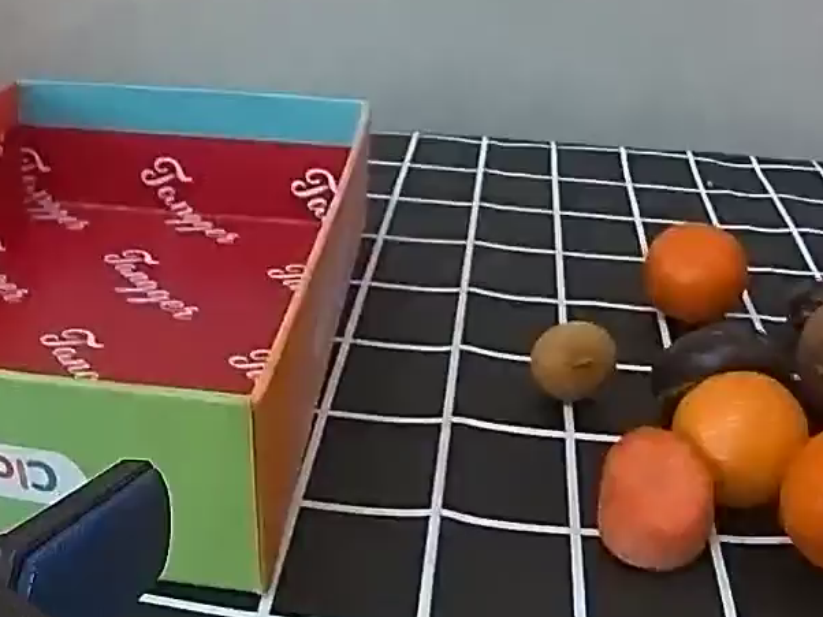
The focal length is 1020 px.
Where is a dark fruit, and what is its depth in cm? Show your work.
Location: (710, 352)
Endpoints: (653, 378), (787, 342)
Size in pixels = √((787 − 653)² + (378 − 342)²) = 139 px
True size ≈ 4.4 cm
Distance from the camera = focal length × true size ÷ size in pixels = 1020 × 4.4 ÷ 139 = 32.3 cm
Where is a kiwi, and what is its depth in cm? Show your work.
Location: (573, 357)
Endpoints: (531, 362), (615, 362)
Size in pixels = 615 − 531 = 84 px
True size ≈ 2.8 cm
Distance from the camera = focal length × true size ÷ size in pixels = 1020 × 2.8 ÷ 84 = 34.0 cm
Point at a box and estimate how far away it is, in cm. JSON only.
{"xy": [86, 277], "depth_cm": 38.1}
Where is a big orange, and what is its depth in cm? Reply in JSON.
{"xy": [740, 419], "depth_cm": 27.7}
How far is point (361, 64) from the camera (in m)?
0.616
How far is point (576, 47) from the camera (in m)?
0.611
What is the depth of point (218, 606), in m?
0.231
